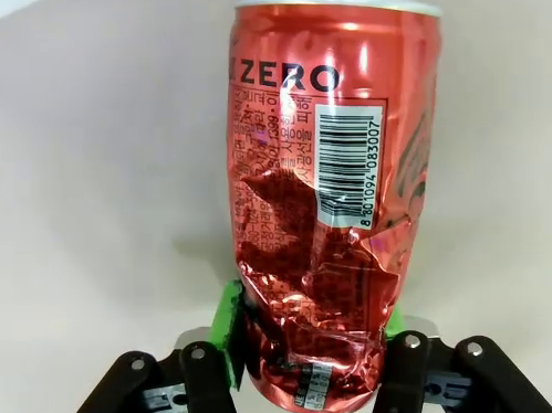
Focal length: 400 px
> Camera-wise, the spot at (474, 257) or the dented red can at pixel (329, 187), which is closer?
The dented red can at pixel (329, 187).
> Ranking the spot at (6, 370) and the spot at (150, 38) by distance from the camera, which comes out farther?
The spot at (6, 370).
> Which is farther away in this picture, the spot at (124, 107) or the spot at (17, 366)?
The spot at (17, 366).
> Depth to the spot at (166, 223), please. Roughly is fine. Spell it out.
Six inches.
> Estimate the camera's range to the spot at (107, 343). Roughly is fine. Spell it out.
Seven inches.
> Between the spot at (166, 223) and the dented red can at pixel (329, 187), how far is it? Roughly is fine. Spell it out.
Three inches.
